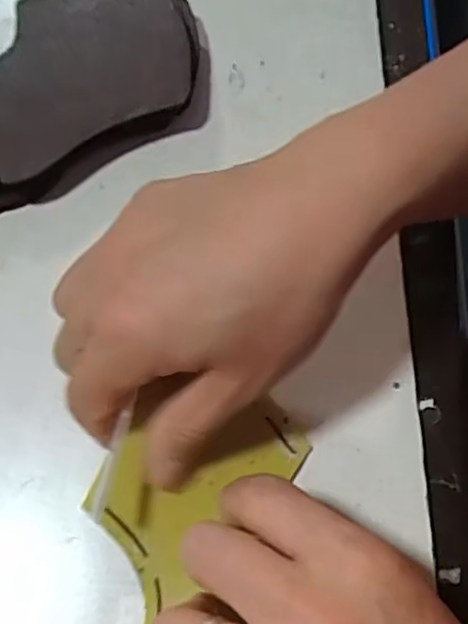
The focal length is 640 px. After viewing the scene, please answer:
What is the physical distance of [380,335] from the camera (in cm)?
28.9

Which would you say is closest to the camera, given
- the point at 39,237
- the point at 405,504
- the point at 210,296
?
the point at 210,296

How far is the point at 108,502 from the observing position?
24.4 cm

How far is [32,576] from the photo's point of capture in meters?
0.247

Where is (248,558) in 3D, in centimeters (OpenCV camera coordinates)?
(0.4, 7.4, 18.6)

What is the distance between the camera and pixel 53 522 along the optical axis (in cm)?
25.6

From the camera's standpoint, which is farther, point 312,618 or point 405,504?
point 405,504

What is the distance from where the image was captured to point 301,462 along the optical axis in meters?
0.262

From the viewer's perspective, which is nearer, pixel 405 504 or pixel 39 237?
pixel 405 504

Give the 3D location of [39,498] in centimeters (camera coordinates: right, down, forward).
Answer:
(-8.0, 7.7, 26.0)

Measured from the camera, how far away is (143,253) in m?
0.212

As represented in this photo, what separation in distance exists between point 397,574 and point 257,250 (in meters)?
0.105

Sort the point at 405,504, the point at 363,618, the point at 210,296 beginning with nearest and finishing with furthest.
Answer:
the point at 363,618, the point at 210,296, the point at 405,504

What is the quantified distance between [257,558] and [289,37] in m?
0.279

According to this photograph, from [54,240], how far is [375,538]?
0.678 ft

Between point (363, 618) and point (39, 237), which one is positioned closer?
point (363, 618)

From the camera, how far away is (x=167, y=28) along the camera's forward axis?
0.337 m

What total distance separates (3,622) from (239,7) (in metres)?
0.328

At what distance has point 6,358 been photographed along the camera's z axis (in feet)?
0.942

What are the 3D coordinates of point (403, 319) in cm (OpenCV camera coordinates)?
(7.6, 0.3, 28.8)

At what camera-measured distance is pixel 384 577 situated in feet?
0.591

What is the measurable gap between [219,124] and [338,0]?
0.103 meters

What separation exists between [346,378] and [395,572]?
11.9 centimetres
